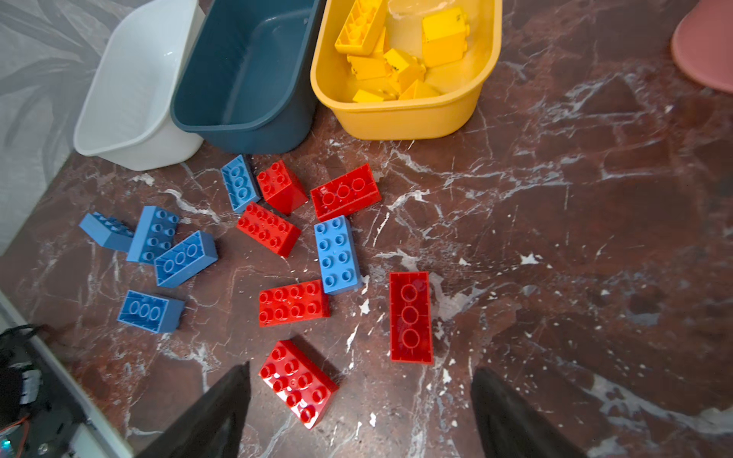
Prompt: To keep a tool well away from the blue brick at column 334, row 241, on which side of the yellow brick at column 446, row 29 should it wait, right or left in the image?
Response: right

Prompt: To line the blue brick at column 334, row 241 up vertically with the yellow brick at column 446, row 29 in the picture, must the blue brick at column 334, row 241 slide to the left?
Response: no

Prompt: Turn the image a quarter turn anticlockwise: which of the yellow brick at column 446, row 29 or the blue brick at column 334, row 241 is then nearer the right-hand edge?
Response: the blue brick

